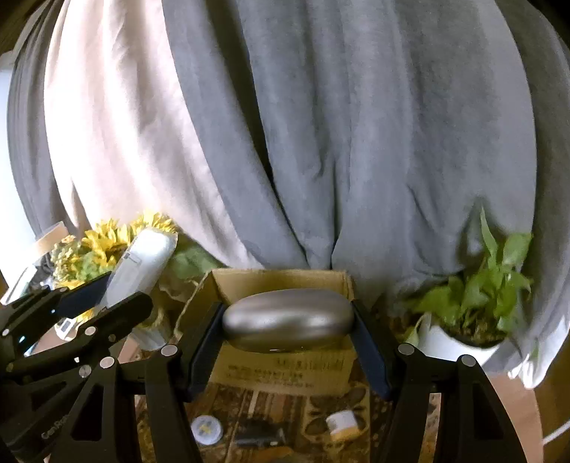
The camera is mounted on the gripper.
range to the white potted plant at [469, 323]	223 mm.
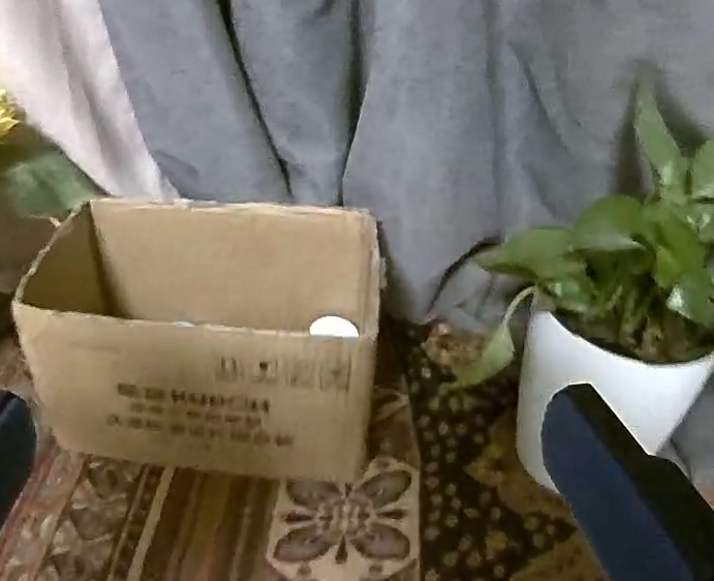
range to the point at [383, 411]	513 mm.
